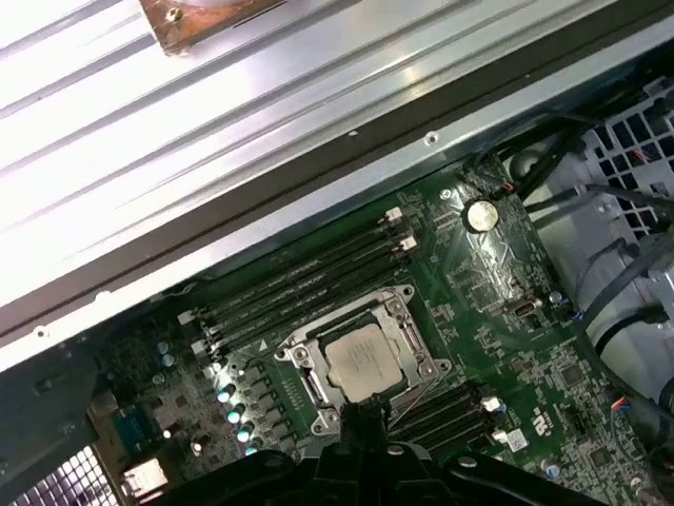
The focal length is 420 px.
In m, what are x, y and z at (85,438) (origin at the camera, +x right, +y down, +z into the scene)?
(-0.147, 0.105, 0.242)

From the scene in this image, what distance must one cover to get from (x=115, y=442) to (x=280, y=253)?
0.521ft

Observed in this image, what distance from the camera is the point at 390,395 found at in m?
0.275

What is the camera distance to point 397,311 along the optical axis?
0.901ft

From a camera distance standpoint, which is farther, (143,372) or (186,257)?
(143,372)

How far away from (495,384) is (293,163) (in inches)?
8.83

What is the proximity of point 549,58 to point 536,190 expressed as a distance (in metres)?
0.186

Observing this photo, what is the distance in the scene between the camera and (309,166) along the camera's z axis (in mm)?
130

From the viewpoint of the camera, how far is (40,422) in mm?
191

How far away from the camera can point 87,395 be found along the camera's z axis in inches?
8.96

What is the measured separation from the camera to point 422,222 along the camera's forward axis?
28.2cm

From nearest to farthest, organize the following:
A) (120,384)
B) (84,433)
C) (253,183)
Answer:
(253,183) → (84,433) → (120,384)

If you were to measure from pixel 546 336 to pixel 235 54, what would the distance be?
29.8 cm

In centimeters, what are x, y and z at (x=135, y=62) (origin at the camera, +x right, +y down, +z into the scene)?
(-14.8, -14.5, 30.5)

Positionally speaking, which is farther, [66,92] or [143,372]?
[66,92]

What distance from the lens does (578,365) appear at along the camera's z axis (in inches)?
11.04

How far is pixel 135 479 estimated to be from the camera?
251mm

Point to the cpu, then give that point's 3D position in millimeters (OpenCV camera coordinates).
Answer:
[361, 362], at (17, 67, 272)
